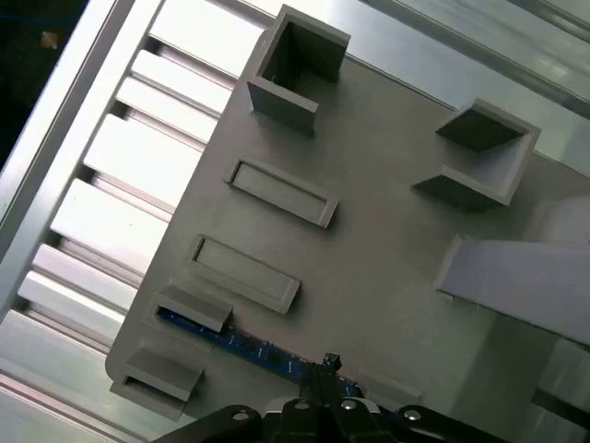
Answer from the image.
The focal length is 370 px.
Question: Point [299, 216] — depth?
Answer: about 18.4 cm

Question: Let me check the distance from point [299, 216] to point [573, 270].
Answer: about 11.3 cm

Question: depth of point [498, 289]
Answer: about 14.5 cm

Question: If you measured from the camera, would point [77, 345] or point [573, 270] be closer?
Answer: point [573, 270]

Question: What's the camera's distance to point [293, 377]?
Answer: about 16.9 cm

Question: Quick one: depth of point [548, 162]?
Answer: about 19.9 cm

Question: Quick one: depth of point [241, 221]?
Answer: about 19.3 cm

